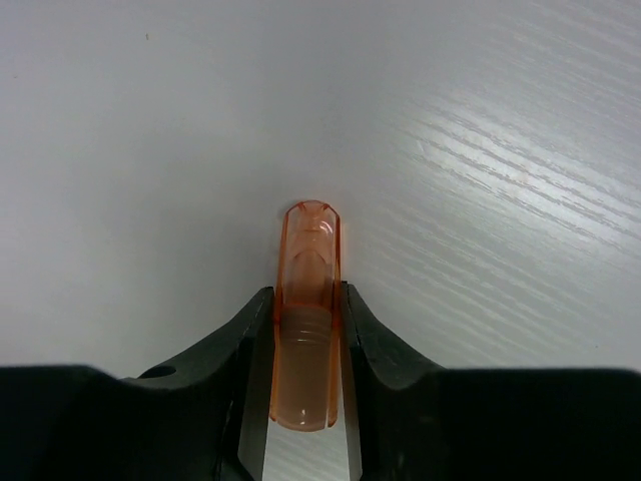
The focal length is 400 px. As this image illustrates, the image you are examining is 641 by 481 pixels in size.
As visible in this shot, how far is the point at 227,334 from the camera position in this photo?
9.6 cm

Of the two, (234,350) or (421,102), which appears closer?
(234,350)

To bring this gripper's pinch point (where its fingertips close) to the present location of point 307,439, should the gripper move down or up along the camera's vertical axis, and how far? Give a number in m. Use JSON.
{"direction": "down", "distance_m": 0.060}

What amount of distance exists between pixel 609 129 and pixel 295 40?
0.367ft

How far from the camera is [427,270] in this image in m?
0.145

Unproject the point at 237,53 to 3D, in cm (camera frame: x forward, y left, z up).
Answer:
(14.2, 3.0, 6.8)

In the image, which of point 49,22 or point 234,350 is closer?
point 234,350

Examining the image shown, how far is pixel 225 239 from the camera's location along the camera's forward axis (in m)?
0.151

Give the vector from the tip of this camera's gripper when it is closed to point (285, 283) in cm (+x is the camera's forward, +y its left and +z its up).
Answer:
(-1.3, 0.7, 0.6)

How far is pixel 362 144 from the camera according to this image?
5.57 inches

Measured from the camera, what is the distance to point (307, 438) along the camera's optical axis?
159 millimetres

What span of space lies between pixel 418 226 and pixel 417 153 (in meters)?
0.026

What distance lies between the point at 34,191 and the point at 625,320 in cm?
23.0

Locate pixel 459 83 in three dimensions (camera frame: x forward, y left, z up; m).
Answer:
(0.135, -0.047, 0.055)

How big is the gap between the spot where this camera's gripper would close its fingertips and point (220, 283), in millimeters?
35

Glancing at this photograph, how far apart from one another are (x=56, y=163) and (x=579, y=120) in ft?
0.636

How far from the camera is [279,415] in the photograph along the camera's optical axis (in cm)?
13.5

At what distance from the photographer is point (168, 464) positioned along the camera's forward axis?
5.1 centimetres

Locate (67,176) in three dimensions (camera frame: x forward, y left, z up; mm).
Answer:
(155, 101, 26)

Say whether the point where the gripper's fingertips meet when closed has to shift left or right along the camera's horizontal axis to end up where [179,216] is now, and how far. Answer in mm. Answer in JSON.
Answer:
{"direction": "left", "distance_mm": 50}

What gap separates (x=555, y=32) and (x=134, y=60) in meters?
0.148

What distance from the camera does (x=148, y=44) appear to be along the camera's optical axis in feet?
0.474

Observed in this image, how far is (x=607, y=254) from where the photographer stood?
0.453 feet

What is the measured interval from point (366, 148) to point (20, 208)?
0.461 ft
